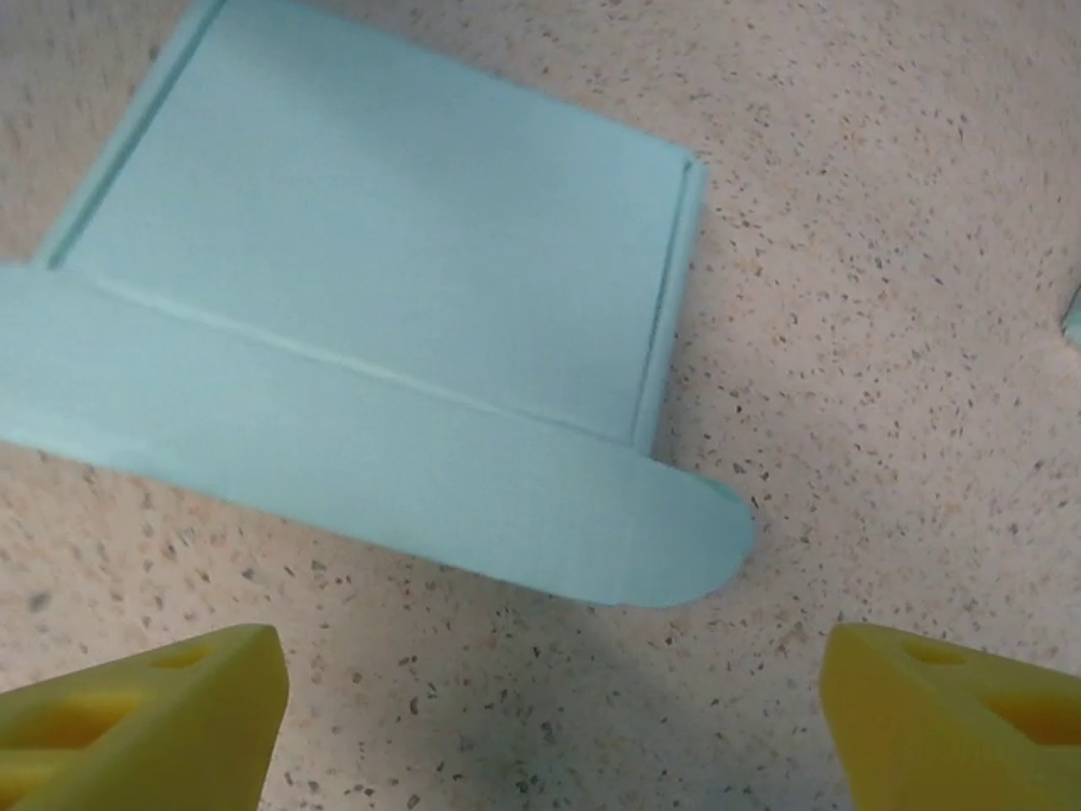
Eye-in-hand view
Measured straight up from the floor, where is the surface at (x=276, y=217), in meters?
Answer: 0.041 metres
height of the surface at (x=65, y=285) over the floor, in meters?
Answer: 0.043 metres
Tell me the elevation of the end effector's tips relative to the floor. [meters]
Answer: 0.098 metres
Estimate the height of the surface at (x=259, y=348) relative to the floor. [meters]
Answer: 0.043 metres
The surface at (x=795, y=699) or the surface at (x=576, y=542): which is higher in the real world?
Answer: the surface at (x=576, y=542)
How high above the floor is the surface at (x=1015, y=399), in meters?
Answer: 0.000 metres
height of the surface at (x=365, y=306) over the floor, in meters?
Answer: 0.041 metres
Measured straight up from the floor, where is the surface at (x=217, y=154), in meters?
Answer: 0.041 metres
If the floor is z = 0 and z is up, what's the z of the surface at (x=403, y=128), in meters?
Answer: 0.040 metres
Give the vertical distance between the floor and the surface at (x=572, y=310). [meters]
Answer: 0.041 metres
